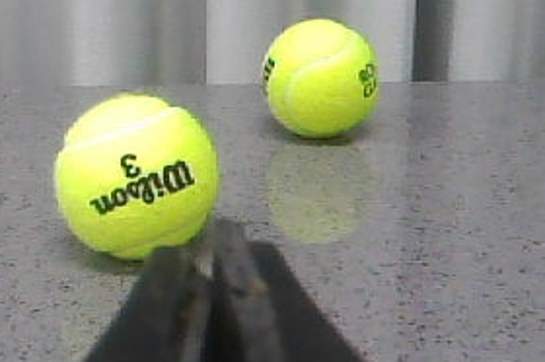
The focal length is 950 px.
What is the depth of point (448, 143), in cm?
54.5
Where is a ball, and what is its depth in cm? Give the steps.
Position in the image: (135, 162)
Endpoints: (136, 94), (136, 257)
Size in the image = 257 - 94 = 163 px
Real size ≈ 6.7 cm
Distance from the camera = focal length * real size / size in the image = 950 * 6.7 / 163 = 39.0 cm
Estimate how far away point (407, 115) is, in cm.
59.8
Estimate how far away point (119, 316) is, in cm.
10.0
